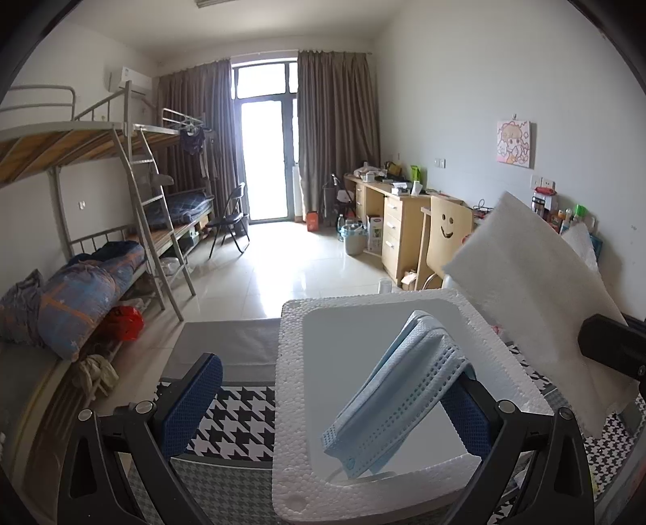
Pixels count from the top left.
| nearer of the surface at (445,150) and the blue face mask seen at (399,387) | the blue face mask seen at (399,387) |
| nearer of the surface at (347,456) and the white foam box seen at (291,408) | the surface at (347,456) |
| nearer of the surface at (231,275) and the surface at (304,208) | the surface at (231,275) |
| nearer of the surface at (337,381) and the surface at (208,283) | the surface at (337,381) |
